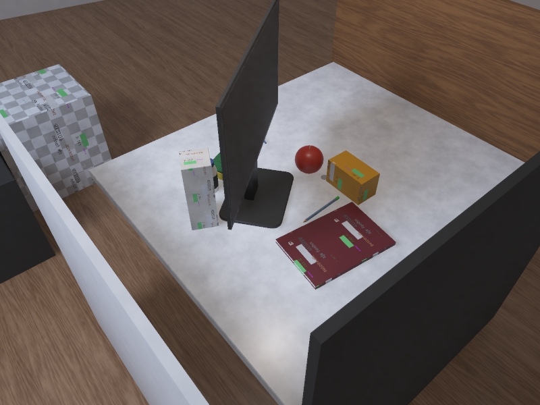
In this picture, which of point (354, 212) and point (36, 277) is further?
point (36, 277)

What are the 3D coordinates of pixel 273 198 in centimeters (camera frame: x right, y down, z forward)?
(1.0, -1.2, 124.3)

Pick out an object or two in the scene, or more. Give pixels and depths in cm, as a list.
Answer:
- monitor [249, 131]: 101.6 cm
- pencil [321, 209]: 121.6 cm
- book [334, 244]: 112.5 cm
- box [199, 187]: 107.8 cm

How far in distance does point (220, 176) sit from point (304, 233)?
1.026ft

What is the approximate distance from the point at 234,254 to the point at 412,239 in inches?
17.65

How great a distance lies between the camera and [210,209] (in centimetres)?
113.5

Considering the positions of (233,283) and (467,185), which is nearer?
(233,283)

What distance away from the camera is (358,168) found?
4.021 feet

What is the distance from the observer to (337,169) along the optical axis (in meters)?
1.240

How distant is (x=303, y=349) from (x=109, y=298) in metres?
0.399

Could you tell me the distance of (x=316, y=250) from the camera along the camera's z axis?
1.112m

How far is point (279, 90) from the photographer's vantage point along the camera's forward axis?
1.653 meters

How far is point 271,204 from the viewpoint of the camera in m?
1.225

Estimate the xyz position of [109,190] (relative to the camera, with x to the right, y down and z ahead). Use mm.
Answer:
(-452, -33, 1281)

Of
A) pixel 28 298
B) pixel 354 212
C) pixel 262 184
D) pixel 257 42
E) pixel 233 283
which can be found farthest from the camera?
pixel 28 298

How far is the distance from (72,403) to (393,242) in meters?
1.218

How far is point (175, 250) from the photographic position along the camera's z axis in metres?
1.127

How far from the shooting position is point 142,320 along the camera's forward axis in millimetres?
701
